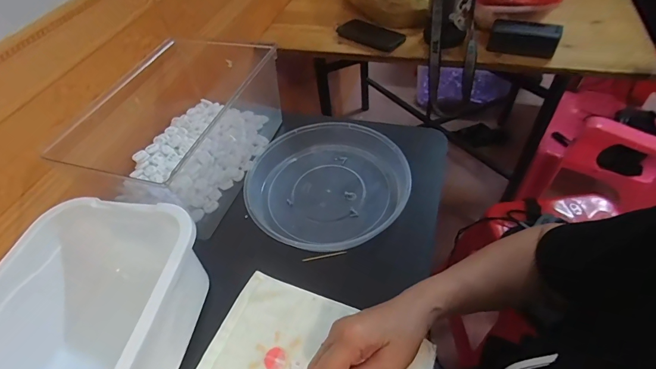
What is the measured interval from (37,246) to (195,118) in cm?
31.9

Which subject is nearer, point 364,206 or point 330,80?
point 364,206

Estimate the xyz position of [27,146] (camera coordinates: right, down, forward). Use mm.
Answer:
(-373, -47, 433)

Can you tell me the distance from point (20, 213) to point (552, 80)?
3.858 ft

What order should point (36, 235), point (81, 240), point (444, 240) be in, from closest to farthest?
point (36, 235) < point (81, 240) < point (444, 240)

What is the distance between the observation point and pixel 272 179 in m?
0.54

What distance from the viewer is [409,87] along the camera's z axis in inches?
72.41

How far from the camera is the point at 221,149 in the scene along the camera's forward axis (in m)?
0.59

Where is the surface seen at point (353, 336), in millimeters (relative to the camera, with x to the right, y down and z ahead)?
(22, 134, 309)

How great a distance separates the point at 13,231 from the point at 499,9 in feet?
3.07

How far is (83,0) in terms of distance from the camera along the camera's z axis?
1.578 feet

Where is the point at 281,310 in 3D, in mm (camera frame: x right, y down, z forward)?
(-55, 150, 417)

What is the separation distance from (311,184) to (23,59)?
389 mm

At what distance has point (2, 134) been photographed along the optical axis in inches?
16.11

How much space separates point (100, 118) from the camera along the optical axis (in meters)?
0.52

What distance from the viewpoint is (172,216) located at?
38.0 cm

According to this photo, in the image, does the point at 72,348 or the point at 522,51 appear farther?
the point at 522,51

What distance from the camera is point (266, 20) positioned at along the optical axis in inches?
38.85

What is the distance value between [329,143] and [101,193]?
0.36 metres

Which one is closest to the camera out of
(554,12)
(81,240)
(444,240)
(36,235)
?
(36,235)

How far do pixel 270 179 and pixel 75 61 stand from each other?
308 millimetres

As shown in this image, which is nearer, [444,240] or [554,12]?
[554,12]

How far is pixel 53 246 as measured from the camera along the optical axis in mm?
403
